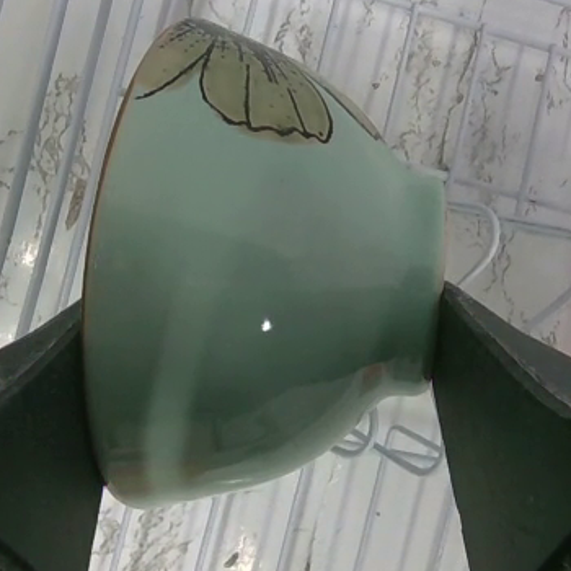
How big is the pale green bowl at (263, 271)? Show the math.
Physical size ≈ 8.4 cm
Edges: (233, 487), (294, 61)
Size in the image = √((294 − 233)² + (487 − 61)²) = 430 px
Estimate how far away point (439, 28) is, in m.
0.27
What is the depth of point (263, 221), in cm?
10.9
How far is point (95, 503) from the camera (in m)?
0.12
